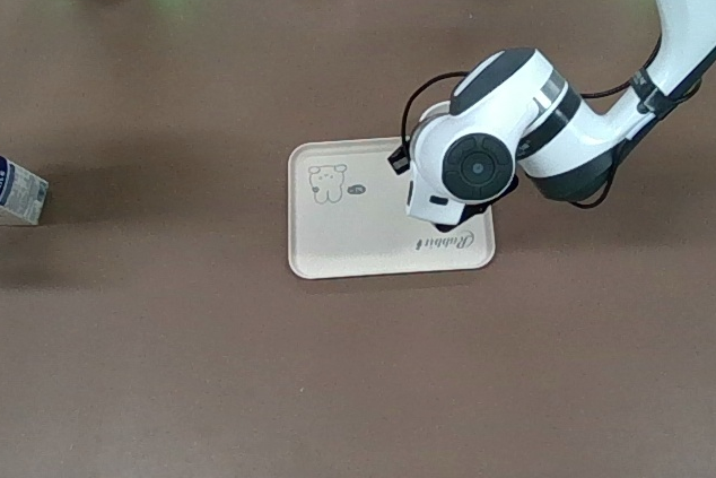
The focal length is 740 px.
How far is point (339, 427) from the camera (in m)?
1.023
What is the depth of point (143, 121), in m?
1.199
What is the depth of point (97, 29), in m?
1.264
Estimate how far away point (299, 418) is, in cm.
102.8
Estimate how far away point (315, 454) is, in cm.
101.5
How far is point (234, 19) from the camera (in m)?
1.262
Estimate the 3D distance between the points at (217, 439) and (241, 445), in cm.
3.5
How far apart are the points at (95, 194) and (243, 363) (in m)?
0.360
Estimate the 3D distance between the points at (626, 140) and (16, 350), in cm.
89.0
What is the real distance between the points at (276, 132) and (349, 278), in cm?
27.1
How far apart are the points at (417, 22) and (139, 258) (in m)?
0.583
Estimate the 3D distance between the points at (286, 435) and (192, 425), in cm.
13.2
